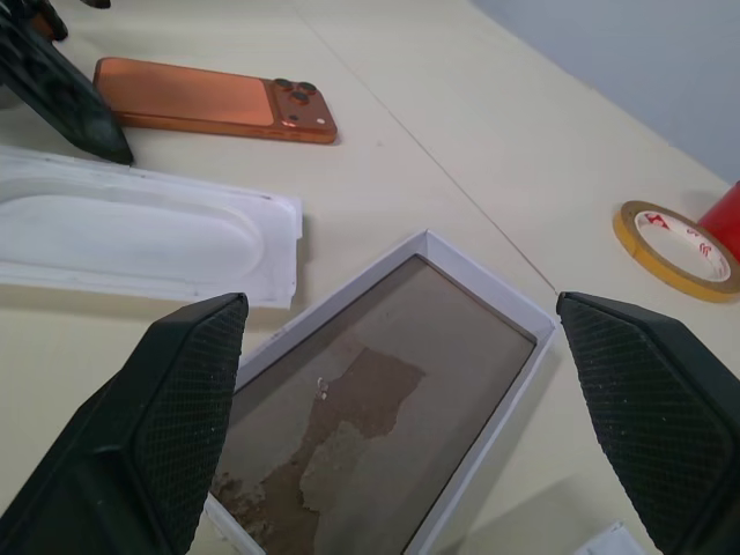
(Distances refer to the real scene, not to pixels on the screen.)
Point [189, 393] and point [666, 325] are 8 cm apart.
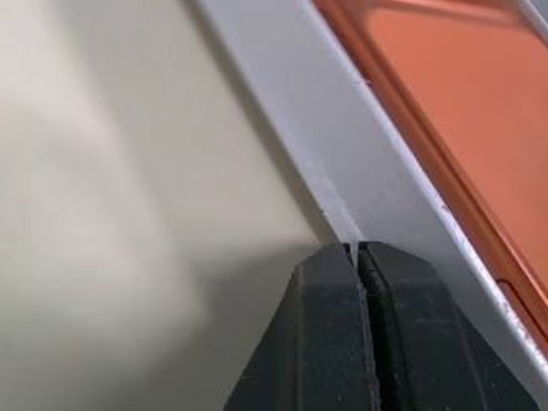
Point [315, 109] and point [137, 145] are 3 cm apart.
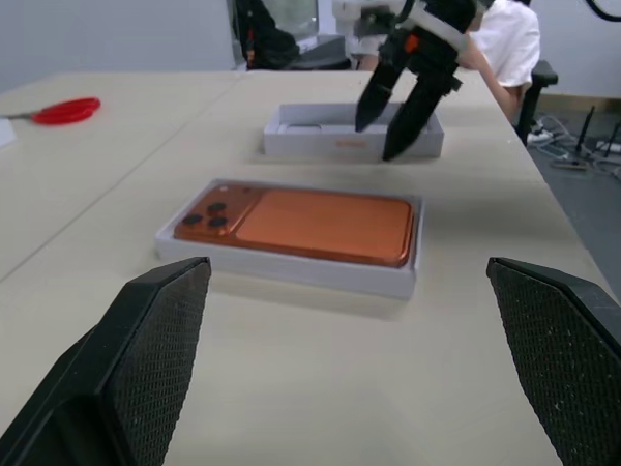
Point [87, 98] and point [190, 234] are 46 cm apart.
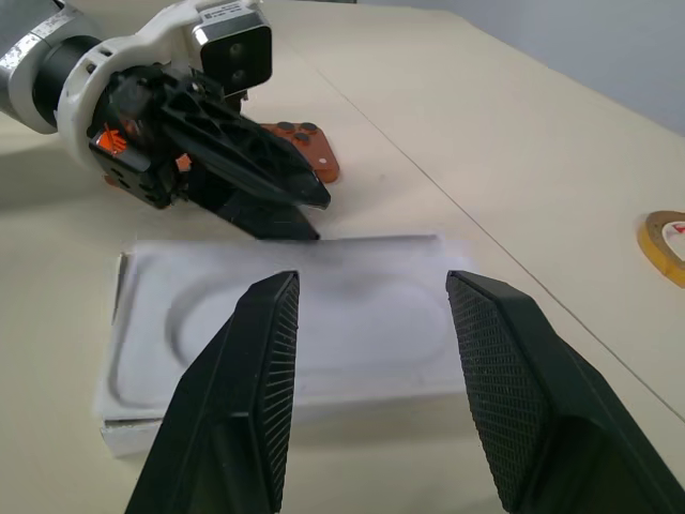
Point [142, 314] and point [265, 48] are 15 cm apart.
